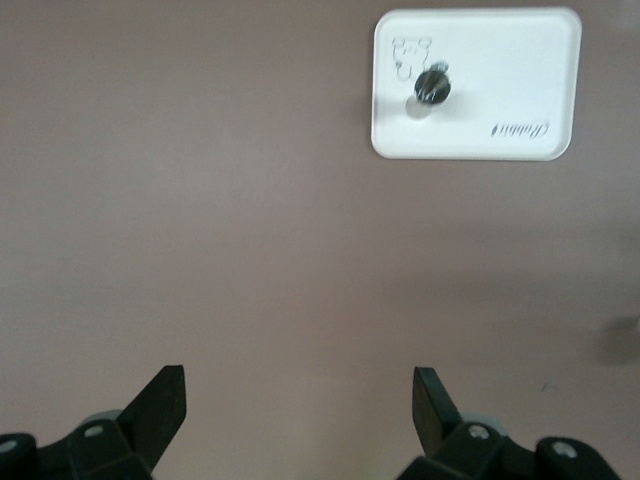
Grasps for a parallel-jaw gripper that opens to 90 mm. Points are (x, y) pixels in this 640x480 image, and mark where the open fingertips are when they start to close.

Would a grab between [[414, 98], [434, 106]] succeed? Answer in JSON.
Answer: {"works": false, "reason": "too_narrow"}

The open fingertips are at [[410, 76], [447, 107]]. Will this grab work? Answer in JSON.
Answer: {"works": true}

